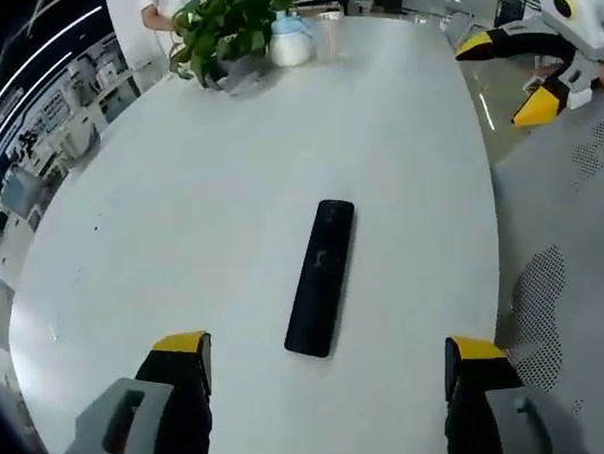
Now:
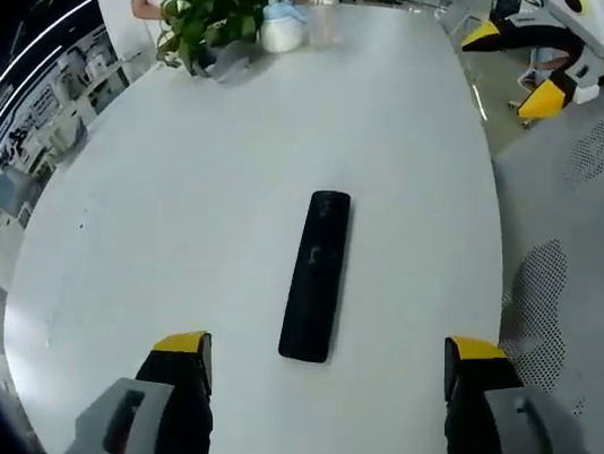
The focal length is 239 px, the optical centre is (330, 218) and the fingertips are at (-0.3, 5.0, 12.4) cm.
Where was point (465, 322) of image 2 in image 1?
[464, 323]
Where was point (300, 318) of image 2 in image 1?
[305, 316]
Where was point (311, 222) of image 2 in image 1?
[318, 228]
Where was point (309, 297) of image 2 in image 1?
[314, 297]
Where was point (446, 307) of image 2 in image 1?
[444, 309]
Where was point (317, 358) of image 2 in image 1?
[320, 353]
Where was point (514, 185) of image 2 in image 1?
[512, 192]
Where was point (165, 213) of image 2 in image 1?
[178, 219]
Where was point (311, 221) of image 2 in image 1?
[318, 227]
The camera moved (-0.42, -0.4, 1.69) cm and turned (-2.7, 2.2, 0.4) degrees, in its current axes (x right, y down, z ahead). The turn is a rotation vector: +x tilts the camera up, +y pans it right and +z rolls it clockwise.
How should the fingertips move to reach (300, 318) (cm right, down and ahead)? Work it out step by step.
Match in image 1: (305, 316)
Lens distortion: small
With the camera's turn undone = (305, 316) rotated by (2.7, -2.2, -0.4) degrees = (297, 304)
Shift in y = 304 − 318 = -14 px
Pixels from centre = 304 − 218 = 86 px
Depth = (focal length × move down − pixels from centre × move ahead) ÷ shift = (239 × (-0.4) − 86 × 1.69) ÷ (-14) = (-95.6 − 145.34) ÷ (-14) = -240.94 ÷ (-14) = 17.2 cm
Right of the camera ≈ -2.3 cm
Down from the camera ≈ 7.7 cm
From the fingertips = (right, down, depth) − fingertips = (-2.3, 7.7, 17.2) − (-0.3, 5.0, 12.4) = (-2.0, 2.7, 4.8) cm
Between the fingers? no
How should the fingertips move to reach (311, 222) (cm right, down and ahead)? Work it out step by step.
Match in image 1: (318, 228)
Lens distortion: small
With the camera's turn undone = (318, 228) rotated by (2.7, -2.2, -0.4) degrees = (309, 217)
Shift in y = 217 − 222 = -5 px, too small to triangulate
Depth by eye ≈ 20.9 cm
Right of the camera = (x − centre x) × depth ÷ focal length = (311 − 330) × 20.9 ÷ 239 = -1.7 cm
Down from the camera = (y − centre y) × depth ÷ focal length = (222 − 218) × 20.9 ÷ 239 = 0.3 cm
From the fingertips = (right, down, depth) − fingertips = (-1.7, 0.3, 20.9) − (-0.3, 5.0, 12.4) = (-1.4, -4.7, 8.5) cm
Between the fingers? no
